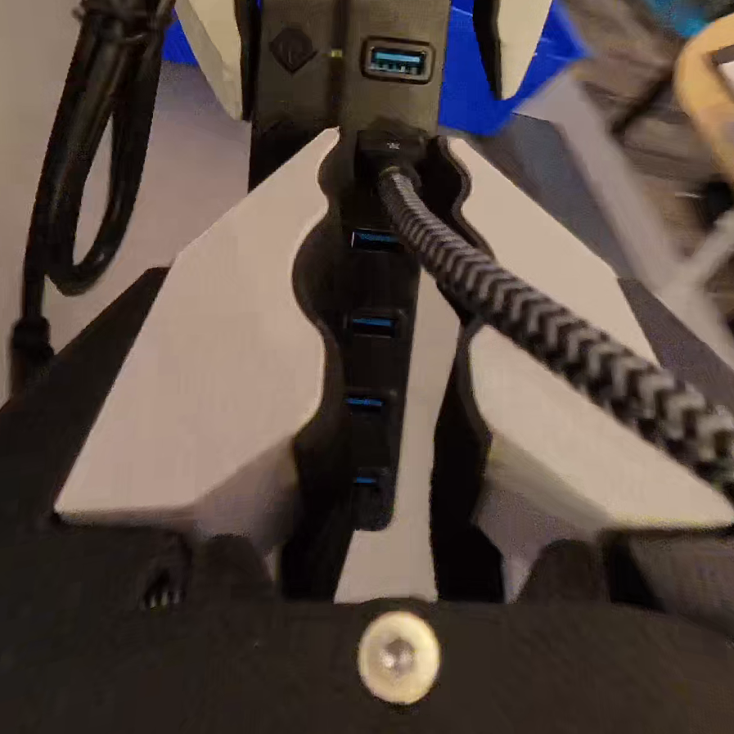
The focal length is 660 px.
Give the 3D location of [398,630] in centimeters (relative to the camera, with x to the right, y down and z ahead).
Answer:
(0.3, 1.9, 5.9)

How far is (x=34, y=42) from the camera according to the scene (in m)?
0.334

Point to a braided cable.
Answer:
(630, 381)

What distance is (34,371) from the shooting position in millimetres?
157

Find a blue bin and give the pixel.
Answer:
[468, 92]

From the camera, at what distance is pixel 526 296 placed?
85 millimetres

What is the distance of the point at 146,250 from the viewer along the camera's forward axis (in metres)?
0.315

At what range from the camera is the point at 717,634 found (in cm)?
6.1

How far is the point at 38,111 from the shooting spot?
317 millimetres

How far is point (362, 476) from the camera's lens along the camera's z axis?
183mm

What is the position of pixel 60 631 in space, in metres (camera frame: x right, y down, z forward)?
(-0.025, 0.020, 0.063)

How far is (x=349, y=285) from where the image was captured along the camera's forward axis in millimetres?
159
